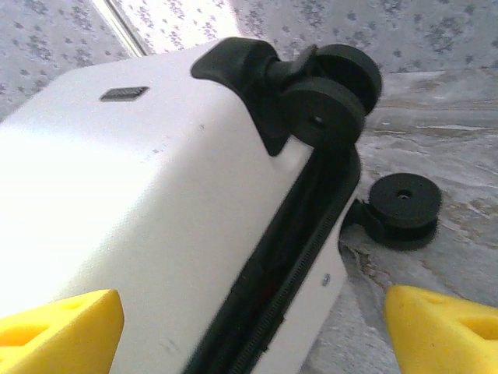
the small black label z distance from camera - 8.4 inches
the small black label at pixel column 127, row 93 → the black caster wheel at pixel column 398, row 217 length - 8.9 inches
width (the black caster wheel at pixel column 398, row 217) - 2.4 inches
